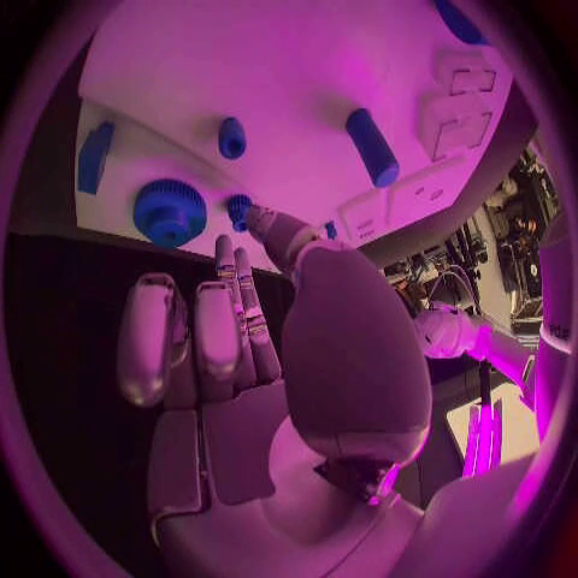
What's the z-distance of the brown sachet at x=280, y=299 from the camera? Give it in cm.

I can't spot any brown sachet.

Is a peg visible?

yes

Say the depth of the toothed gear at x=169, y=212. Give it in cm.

Around 9.3 centimeters.

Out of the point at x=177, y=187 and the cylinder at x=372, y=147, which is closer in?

Going with the cylinder at x=372, y=147.

